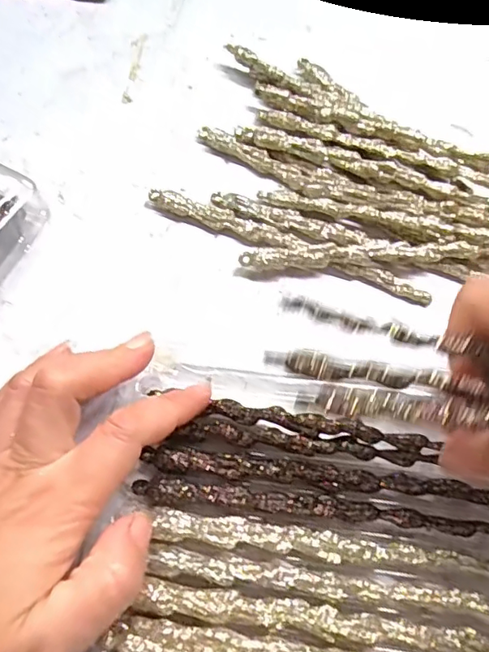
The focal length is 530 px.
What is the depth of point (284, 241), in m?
0.28
